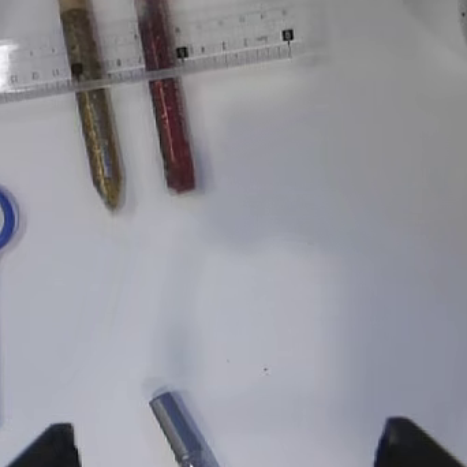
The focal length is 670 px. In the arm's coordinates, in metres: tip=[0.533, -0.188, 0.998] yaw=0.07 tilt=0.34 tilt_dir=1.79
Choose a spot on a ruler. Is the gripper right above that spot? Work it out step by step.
Ruler: pixel (131, 59)
Spot straight below the gripper: (237, 315)
Error right in the picture ≈ -0.051 m
Error up in the picture ≈ 0.123 m
Picture right, in the arm's axes = (cos(yaw), sin(yaw)) = (cos(0.07), sin(0.07)) = (0.998, 0.070)
Picture up, in the arm's axes = (-sin(yaw), cos(yaw)) = (-0.070, 0.998)
Move = error right × picture right + error up × picture up = -0.051 × (0.998, 0.070) + 0.123 × (-0.070, 0.998) = (-0.060, 0.119) m
New position = tip + move = (0.533, -0.188) + (-0.060, 0.119) = (0.473, -0.069) m
Distance to move = √((-0.060)² + 0.119²) = 0.133 m
Lined up (within 0.02 m)? 0.133 ≥ 0.02, so no
